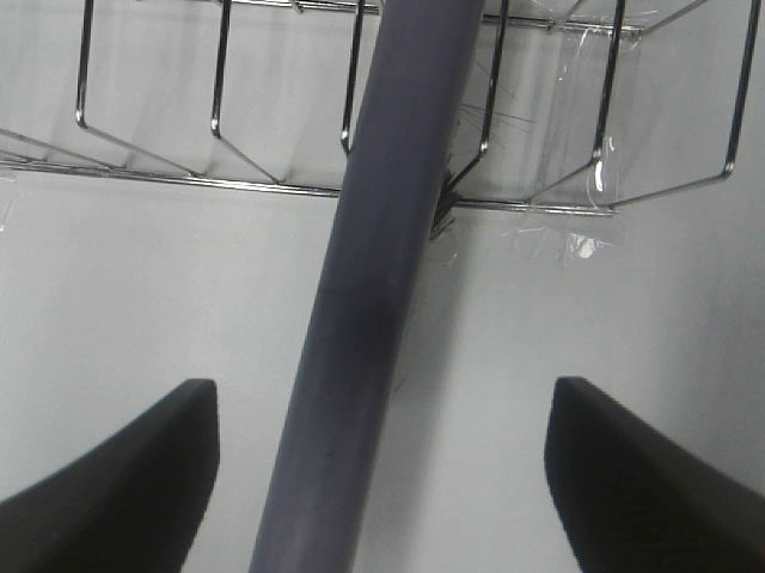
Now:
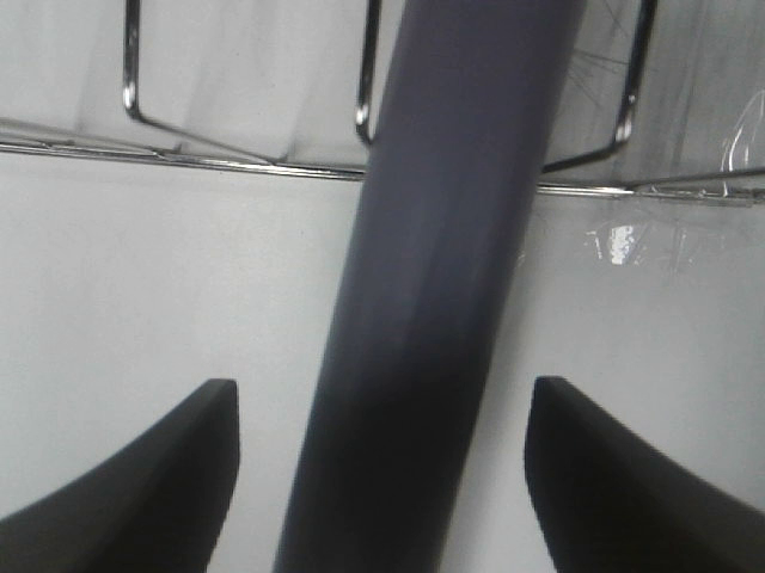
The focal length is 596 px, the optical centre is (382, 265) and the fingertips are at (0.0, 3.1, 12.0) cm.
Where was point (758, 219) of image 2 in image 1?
[616, 225]
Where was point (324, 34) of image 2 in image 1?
[315, 93]
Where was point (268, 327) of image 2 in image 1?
[268, 308]
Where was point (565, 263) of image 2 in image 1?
[487, 258]
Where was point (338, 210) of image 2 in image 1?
[322, 219]
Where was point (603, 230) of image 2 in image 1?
[511, 234]
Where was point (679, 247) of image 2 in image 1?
[565, 247]
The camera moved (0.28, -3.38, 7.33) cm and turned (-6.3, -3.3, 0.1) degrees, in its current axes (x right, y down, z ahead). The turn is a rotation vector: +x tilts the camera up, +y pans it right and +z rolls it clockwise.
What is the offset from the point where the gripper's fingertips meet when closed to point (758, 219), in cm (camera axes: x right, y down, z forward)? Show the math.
Same point in image 1: (616, 225)
Lens distortion: small
Corrected for the turn = (616, 225) rotated by (6.3, 3.3, -0.1) degrees = (660, 156)
Parallax in x = 660 − 758 = -98 px
Pixels from centre = 660 − 382 = 278 px
Depth = (focal length × move right − pixels from centre × move ahead) / parallax = (596 × 0.28 − 278 × 7.33) / (-98) = (166.88 − 2037.74) / (-98) = -1870.86 / (-98) = 19.1 cm
Right of the camera ≈ 11.9 cm
Down from the camera ≈ -1.5 cm
From the fingertips = (right, down, depth) − fingertips = (11.9, -1.5, 19.1) − (0.0, 3.1, 12.0) = (11.9, -4.6, 7.1) cm
Between the fingers? no
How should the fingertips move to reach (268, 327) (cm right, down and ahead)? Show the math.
Same point in image 1: (268, 308)
Lens distortion: small
Corrected for the turn = (268, 308) rotated by (6.3, 3.3, -0.1) degrees = (303, 242)
Parallax in y = 242 − 327 = -85 px
Pixels from centre = 242 − 265 = -23 px
Depth = (focal length × move down − pixels from centre × move ahead) / parallax = (596 × (-3.38) − (-23) × 7.33) / (-85) = (-2014.48 − (-168.59)) / (-85) = -1845.89 / (-85) = 21.7 cm
Right of the camera = (x − centre x) × depth / focal length = (268 − 382) × 21.7 / 596 = -4.2 cm
Down from the camera = (y − centre y) × depth / focal length = (327 − 265) × 21.7 / 596 = 2.3 cm
From the fingertips = (right, down, depth) − fingertips = (-4.2, 2.3, 21.7) − (0.0, 3.1, 12.0) = (-4.2, -0.8, 9.7) cm
Between the fingers? no
